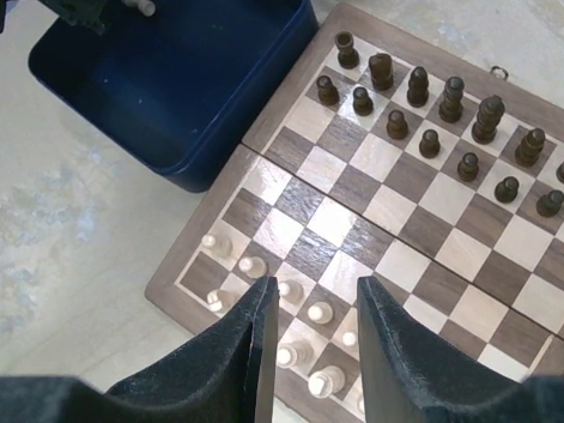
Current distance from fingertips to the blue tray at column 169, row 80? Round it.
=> 38 centimeters
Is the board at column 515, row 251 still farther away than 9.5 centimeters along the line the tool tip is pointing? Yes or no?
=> yes
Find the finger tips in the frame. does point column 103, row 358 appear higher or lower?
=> lower
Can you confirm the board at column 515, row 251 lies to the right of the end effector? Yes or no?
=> yes
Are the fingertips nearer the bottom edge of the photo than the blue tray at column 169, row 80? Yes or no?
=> yes
